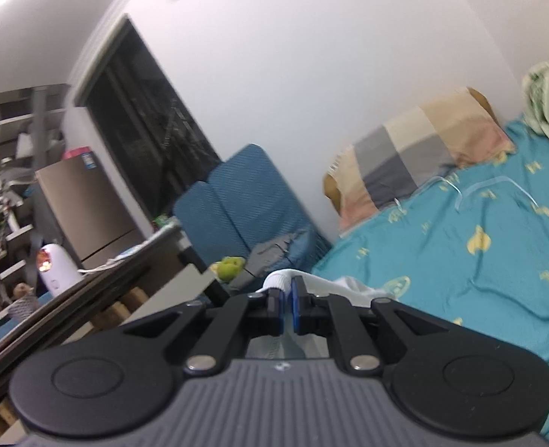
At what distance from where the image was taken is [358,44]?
1.04 m

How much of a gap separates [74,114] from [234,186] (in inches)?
73.83

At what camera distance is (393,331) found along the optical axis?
0.07 metres

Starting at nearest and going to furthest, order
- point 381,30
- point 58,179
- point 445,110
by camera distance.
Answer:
point 445,110
point 381,30
point 58,179

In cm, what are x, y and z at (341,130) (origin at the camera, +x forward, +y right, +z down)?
(122.3, 30.9, -43.0)

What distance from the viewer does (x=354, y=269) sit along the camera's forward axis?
27.37 inches

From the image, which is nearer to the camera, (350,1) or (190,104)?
(350,1)

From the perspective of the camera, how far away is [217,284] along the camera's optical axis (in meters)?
0.90

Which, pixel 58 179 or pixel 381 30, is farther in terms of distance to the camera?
pixel 58 179

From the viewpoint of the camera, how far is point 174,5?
4.120 ft

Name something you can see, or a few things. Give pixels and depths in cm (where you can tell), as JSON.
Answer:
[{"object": "white garment", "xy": [279, 278]}, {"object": "bed", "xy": [467, 246], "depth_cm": 44.7}]

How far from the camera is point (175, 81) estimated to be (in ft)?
4.79

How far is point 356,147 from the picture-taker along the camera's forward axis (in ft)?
3.59

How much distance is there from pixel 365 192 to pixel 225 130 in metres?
0.86

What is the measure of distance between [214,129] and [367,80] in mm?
860

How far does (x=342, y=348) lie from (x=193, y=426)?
0.131 ft

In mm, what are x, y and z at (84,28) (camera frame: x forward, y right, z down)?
(1352, -1459, -1443)

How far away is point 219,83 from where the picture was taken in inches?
53.85
